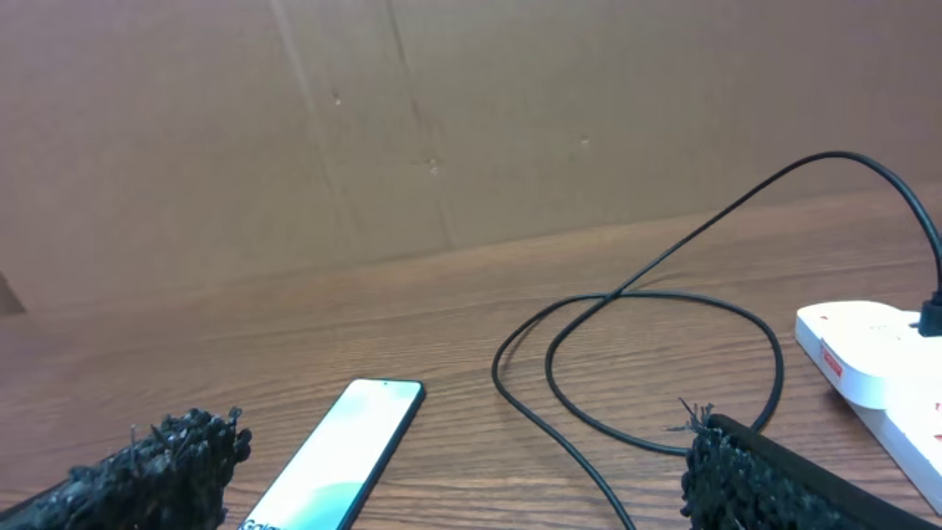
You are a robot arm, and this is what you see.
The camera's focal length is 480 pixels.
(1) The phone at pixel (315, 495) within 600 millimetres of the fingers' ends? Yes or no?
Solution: Yes.
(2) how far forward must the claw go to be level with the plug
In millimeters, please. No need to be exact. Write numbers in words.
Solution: One hundred forty-six millimetres.
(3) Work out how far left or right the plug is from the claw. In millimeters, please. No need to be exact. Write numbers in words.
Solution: Two hundred forty-four millimetres to the right.
